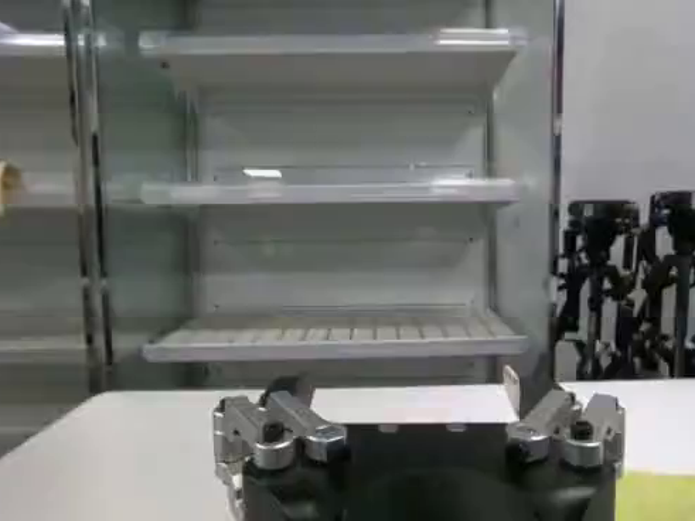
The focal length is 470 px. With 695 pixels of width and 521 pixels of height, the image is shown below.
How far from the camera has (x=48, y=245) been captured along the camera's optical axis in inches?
57.58

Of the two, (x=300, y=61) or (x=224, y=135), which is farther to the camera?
(x=224, y=135)

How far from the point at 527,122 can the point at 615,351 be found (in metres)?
0.608

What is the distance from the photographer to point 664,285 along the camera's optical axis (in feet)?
3.815

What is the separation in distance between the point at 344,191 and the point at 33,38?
75.3 cm

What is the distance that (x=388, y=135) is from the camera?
1.446 m

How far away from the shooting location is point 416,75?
1254 millimetres

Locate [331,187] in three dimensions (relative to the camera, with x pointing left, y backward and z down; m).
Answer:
(0.033, -1.064, -0.164)

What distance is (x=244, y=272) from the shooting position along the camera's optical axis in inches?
57.26

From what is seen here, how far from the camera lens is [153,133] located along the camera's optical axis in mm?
1226

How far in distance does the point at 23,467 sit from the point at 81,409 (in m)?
0.139

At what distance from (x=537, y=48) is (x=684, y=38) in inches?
39.48

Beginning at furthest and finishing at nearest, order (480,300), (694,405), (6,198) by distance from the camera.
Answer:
(480,300) > (6,198) > (694,405)

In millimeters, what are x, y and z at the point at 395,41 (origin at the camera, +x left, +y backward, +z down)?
(-112, -1069, -501)

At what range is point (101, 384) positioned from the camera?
998mm

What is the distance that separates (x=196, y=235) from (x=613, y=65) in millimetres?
1536

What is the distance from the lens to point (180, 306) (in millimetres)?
1362

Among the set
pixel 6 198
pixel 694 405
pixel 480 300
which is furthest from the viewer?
pixel 480 300

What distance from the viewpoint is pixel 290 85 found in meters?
1.371

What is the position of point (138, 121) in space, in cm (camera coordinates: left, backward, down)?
(49.5, -115.4, -33.1)

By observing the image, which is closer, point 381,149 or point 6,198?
point 6,198

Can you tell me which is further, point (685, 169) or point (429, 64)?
point (685, 169)

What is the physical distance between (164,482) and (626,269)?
41.92 inches
